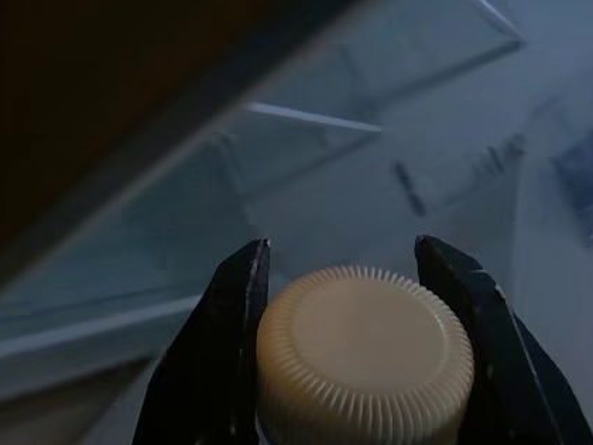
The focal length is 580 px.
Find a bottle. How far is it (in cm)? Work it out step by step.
Pixel: (366, 372)
Edges: (258, 402), (463, 408)
Size in pixels = sqrt((463 - 258)**2 + (408 - 402)**2) = 205 px
True size ~ 2.5 cm
Distance from the camera = focal length * true size / size in pixels = 580 * 2.5 / 205 = 7.1 cm
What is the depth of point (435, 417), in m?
0.066
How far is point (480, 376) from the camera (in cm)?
7.3
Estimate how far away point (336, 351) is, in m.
0.072
